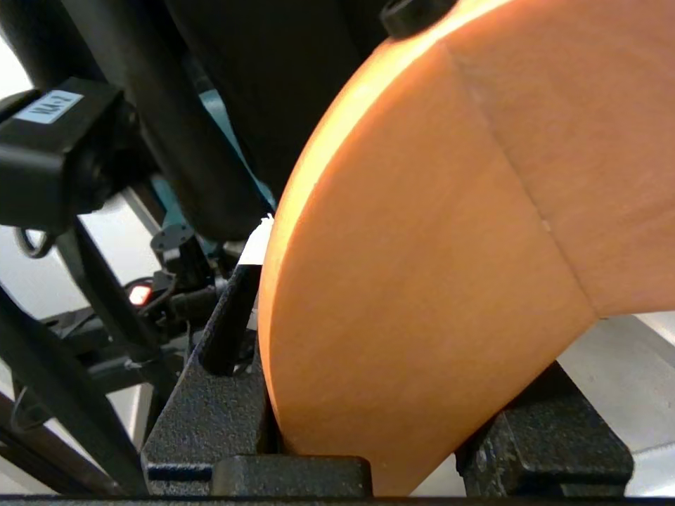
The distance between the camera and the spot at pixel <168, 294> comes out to 547 millimetres.
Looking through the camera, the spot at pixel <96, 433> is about 196 millimetres away.
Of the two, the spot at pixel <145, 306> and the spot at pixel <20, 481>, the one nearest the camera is the spot at pixel <145, 306>.
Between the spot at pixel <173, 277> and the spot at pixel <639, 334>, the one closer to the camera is the spot at pixel <173, 277>.
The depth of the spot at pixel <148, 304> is 544 millimetres.
